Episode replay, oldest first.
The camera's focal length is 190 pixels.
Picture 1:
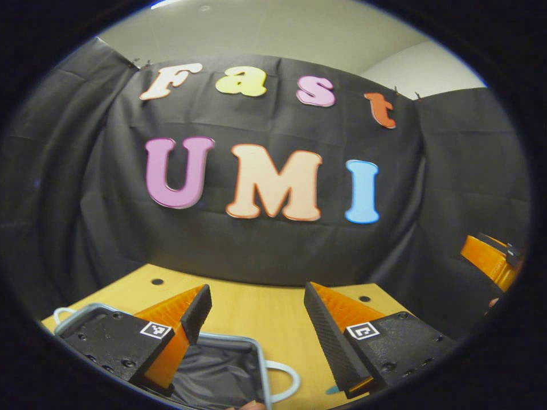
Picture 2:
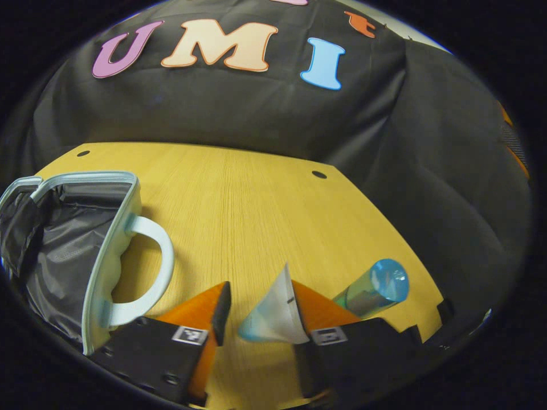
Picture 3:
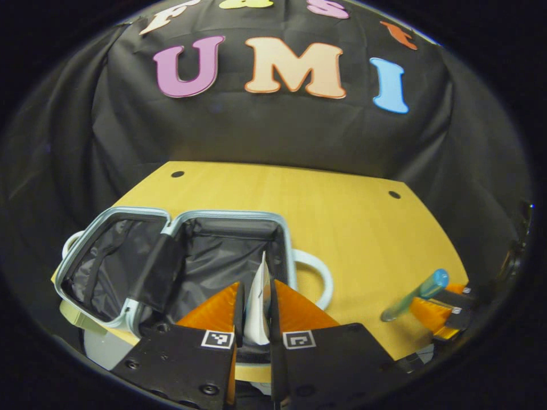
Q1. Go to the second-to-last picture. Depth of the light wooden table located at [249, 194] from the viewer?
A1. 369 millimetres

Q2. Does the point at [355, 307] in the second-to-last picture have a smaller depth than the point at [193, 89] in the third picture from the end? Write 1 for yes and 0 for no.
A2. 1

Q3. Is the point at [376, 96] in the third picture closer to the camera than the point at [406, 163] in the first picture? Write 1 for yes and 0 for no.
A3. 1

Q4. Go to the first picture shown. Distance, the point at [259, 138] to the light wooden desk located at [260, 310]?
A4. 673 millimetres

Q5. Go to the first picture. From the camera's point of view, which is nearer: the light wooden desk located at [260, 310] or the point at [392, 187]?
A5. the light wooden desk located at [260, 310]

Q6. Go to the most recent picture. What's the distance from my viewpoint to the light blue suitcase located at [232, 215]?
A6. 350 millimetres

